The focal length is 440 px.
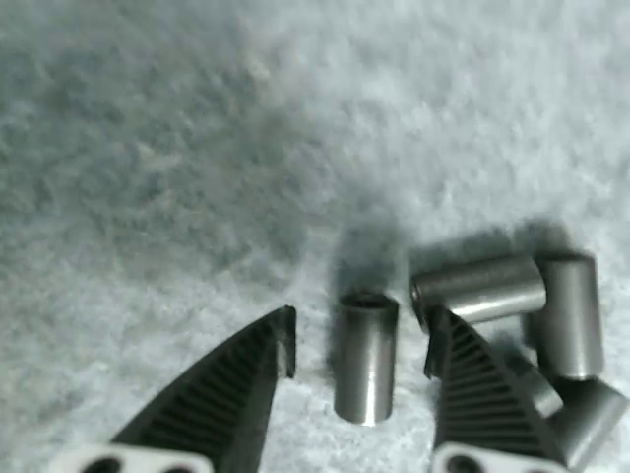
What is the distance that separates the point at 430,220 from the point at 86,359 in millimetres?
99

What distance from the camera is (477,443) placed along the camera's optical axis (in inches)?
3.04

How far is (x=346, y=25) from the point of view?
105 mm

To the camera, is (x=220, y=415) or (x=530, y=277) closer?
(x=220, y=415)

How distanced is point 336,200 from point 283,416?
0.063 metres

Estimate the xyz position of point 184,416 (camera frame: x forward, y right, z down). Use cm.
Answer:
(8.3, -2.6, 3.3)

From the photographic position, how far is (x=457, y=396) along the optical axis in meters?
0.088

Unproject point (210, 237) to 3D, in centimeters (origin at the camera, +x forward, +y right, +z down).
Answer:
(11.4, -3.0, 0.0)

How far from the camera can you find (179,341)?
4.71 inches

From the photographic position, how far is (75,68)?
10.5 centimetres

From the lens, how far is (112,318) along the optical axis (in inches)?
4.63

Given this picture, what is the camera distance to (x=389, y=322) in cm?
10.9

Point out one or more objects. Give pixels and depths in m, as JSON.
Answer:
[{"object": "sleeve", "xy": [364, 360], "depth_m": 0.108}]

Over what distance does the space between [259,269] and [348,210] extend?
0.028 meters

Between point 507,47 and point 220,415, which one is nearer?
point 220,415

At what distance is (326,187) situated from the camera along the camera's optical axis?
11.3cm

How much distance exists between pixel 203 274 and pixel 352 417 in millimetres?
52
